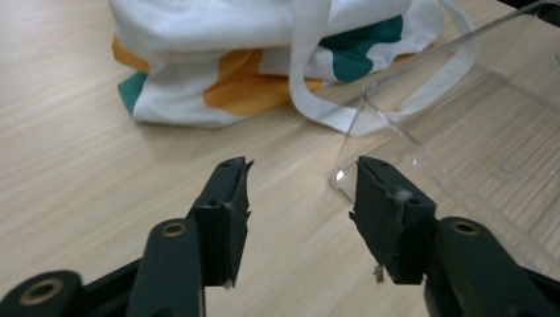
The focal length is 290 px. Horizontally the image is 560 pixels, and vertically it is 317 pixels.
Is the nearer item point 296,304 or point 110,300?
point 110,300

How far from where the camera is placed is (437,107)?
27.7 cm

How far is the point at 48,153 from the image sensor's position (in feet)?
0.64

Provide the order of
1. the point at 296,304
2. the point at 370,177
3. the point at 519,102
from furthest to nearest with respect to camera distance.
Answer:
the point at 519,102 > the point at 296,304 > the point at 370,177

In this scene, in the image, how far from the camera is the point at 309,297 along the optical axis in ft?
0.52

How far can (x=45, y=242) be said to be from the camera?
6.31 inches

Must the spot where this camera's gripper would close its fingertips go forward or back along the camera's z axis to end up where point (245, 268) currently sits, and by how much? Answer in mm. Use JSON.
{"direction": "forward", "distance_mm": 51}

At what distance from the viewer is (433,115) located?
0.884ft

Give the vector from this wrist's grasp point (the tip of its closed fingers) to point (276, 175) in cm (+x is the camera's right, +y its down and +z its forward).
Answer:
(-1.2, 0.4, 9.4)

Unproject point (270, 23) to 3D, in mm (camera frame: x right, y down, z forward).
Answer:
(-6, -86, 180)

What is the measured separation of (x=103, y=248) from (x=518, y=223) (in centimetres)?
27.8

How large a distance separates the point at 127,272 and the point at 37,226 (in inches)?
5.74

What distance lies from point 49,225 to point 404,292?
212 mm

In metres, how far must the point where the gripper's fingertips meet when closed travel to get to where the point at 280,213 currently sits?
0.08

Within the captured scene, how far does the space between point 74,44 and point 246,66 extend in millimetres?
181

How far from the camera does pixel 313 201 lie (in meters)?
0.20

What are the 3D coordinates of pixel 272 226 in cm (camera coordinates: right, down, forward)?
(-0.5, 4.3, 18.3)

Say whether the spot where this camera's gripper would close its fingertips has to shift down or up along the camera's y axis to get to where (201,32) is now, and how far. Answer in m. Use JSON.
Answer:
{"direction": "up", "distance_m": 0.081}

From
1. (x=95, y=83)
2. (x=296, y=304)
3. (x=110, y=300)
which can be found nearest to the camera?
(x=110, y=300)

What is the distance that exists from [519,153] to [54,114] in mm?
387

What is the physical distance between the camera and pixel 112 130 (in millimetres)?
214

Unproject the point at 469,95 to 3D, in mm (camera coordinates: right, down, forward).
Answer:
(196, -65, 295)

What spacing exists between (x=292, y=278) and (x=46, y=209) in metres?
0.15

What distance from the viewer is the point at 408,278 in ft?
0.24

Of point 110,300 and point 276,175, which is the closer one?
point 110,300

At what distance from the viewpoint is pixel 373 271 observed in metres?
0.17

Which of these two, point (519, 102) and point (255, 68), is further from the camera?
point (519, 102)
